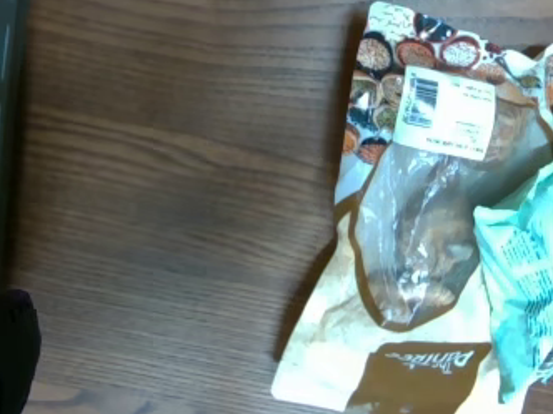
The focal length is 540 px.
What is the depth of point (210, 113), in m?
0.299
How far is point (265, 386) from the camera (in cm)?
32.3
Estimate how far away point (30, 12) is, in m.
0.288
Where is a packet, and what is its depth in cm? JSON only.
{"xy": [425, 340], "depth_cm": 29.7}
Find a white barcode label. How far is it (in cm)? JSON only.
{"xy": [443, 123], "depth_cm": 27.5}
